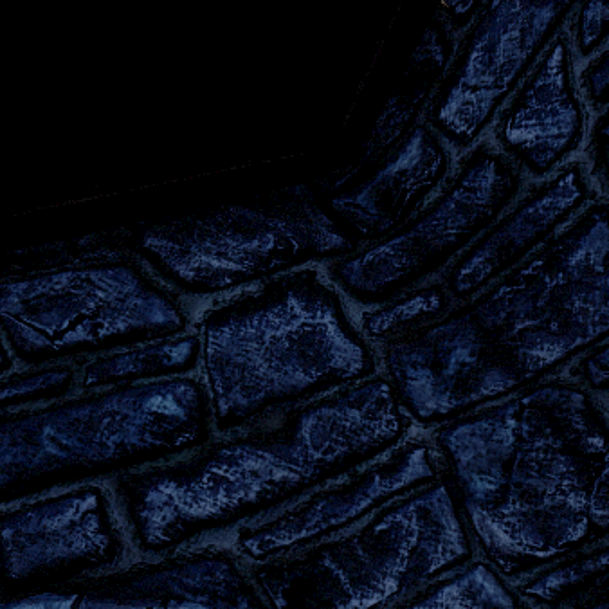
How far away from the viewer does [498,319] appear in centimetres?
300

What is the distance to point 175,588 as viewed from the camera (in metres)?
1.94

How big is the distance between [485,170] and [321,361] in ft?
3.82

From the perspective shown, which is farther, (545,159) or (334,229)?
(334,229)

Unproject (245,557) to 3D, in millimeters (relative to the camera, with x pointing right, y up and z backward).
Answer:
(-223, -969, -2100)

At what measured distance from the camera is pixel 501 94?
9.29 feet

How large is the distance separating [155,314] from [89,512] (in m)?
0.96

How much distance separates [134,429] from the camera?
7.33 ft

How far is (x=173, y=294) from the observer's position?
268 cm

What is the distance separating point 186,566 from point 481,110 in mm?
2366

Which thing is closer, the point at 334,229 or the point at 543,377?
the point at 543,377

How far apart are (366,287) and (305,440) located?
3.17 feet

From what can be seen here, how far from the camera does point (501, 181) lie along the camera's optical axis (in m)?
2.92

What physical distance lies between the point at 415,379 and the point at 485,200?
904 mm

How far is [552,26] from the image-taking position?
2602 mm

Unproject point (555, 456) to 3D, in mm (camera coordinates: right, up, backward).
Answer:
(1097, -702, -2777)

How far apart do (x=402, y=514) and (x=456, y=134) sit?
1.81 metres

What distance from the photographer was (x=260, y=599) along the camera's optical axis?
203 centimetres

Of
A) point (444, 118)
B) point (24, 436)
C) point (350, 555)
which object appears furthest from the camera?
point (444, 118)

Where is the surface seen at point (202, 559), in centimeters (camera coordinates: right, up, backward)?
(-38, -96, -204)

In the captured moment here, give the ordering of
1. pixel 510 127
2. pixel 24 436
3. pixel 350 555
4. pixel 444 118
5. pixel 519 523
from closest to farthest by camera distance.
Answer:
pixel 24 436
pixel 350 555
pixel 519 523
pixel 510 127
pixel 444 118

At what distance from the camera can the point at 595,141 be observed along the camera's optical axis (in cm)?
257

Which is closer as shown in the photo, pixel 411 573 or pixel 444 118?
pixel 411 573
